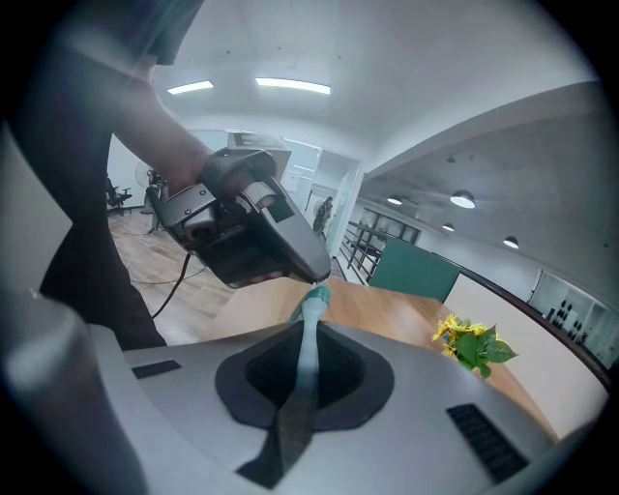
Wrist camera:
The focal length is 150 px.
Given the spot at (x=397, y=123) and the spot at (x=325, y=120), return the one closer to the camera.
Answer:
The spot at (x=397, y=123).
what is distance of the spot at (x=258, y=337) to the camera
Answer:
0.07 metres.
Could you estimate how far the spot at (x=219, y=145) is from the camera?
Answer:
2.57 metres.
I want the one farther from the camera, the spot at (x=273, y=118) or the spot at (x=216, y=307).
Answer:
The spot at (x=273, y=118).
